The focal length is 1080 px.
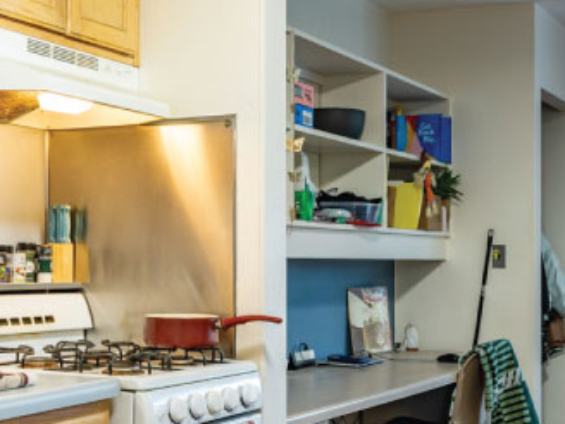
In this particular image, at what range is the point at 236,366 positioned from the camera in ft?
9.05

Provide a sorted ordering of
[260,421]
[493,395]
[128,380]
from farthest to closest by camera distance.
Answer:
[493,395] > [260,421] > [128,380]

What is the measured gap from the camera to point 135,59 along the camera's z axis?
10.2 feet

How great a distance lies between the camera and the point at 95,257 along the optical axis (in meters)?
3.15

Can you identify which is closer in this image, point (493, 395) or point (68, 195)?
point (68, 195)

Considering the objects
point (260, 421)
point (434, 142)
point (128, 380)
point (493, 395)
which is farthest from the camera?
point (434, 142)

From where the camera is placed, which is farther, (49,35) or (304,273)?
(304,273)

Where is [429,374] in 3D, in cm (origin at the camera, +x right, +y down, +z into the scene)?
(62, 68, 453)

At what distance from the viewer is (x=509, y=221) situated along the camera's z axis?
18.0ft

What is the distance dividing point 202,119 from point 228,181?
189 mm

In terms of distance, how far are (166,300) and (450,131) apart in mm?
2881

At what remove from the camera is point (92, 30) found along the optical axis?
292 centimetres

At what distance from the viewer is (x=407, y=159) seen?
5.11 m

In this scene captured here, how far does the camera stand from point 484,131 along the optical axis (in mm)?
5567

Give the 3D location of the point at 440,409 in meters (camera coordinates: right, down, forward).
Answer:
(0.72, 0.91, 4.96)

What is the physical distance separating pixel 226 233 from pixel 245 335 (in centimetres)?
28

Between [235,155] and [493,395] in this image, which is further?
[493,395]

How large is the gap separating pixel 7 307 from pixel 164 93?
2.43 ft

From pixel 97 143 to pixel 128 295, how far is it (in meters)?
0.45

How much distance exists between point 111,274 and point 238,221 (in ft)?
1.49

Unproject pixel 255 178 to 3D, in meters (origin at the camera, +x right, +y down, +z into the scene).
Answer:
(-0.07, -0.09, 2.91)

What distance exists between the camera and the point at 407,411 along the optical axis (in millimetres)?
5056

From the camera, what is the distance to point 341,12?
522cm
